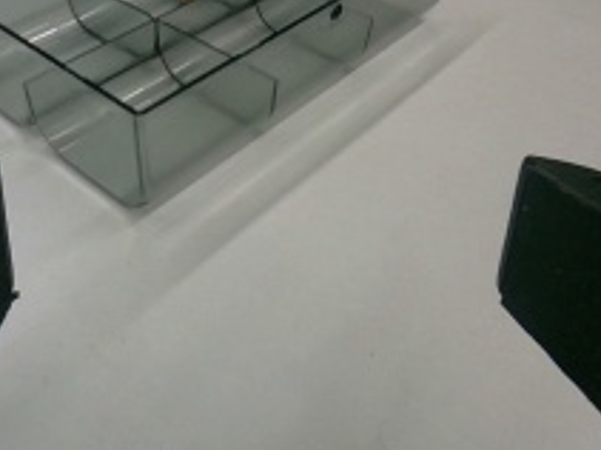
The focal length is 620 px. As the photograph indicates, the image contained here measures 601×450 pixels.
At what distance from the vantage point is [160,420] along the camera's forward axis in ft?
0.50

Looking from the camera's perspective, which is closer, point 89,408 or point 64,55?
point 89,408

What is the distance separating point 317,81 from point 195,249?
9.2 cm

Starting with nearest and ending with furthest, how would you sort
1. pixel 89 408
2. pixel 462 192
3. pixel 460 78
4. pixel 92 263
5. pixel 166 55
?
pixel 89 408 < pixel 92 263 < pixel 462 192 < pixel 166 55 < pixel 460 78

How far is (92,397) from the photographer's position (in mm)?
154

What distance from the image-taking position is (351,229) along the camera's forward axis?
206 millimetres

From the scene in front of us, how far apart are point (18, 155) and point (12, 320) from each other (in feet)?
0.24

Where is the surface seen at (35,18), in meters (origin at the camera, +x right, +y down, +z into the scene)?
(-0.118, -0.092, 0.259)

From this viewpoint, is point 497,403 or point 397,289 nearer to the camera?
point 497,403

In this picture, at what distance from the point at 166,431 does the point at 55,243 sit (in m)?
0.07

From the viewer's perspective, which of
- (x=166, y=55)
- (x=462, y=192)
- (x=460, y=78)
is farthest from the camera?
(x=460, y=78)

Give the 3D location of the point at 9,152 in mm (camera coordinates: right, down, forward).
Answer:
(-106, -27, 213)

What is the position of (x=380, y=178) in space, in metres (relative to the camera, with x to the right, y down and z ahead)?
(0.027, -0.017, 0.225)

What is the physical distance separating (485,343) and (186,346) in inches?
3.26

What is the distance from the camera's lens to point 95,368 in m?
0.16

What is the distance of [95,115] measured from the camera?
17.9cm

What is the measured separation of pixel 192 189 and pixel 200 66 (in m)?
0.07

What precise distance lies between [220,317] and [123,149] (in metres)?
0.06

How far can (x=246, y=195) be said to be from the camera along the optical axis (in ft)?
0.69

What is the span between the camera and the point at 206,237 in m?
0.20

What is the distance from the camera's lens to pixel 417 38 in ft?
0.96

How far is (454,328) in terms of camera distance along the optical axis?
183mm
